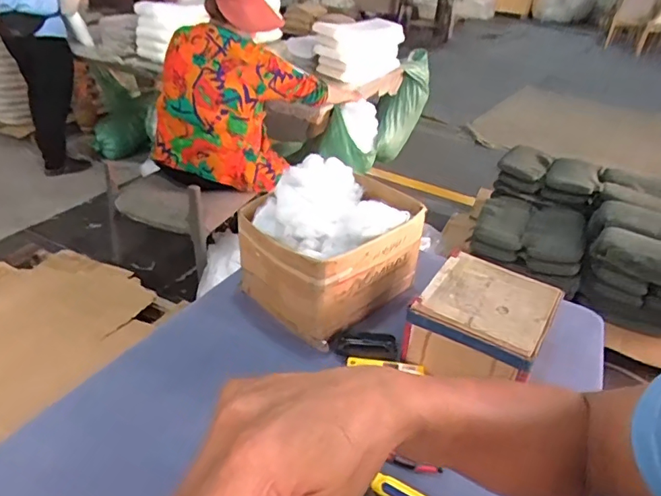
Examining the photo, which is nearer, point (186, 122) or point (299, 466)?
point (299, 466)

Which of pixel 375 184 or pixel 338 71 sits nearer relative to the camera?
pixel 375 184

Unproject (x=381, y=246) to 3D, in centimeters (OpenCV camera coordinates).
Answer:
(9.1, -0.3, 90.2)

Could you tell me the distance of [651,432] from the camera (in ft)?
1.004

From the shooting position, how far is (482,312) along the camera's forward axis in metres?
0.850

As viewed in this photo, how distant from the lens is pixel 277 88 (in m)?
2.036

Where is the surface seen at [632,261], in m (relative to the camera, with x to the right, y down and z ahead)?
(1.119, 0.051, 1.861)

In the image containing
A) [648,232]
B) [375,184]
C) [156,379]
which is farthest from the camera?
[648,232]

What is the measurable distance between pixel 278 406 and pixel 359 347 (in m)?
0.716

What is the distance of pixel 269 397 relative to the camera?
23.4 centimetres

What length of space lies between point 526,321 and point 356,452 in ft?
2.267

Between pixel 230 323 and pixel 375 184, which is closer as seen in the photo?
pixel 230 323

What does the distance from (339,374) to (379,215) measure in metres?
0.680

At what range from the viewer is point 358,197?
3.535ft

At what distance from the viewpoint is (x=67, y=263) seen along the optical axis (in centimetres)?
213.5

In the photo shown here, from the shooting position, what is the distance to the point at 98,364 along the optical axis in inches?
68.21

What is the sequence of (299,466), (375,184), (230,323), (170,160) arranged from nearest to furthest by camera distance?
(299,466)
(230,323)
(375,184)
(170,160)

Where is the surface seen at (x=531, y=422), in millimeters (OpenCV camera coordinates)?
(132, 115, 330)

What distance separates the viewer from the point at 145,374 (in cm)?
83.4

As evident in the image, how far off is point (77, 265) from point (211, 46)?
107.6 cm

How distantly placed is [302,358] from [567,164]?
1.918 meters

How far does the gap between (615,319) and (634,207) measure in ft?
1.561

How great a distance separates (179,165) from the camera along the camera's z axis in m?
2.127
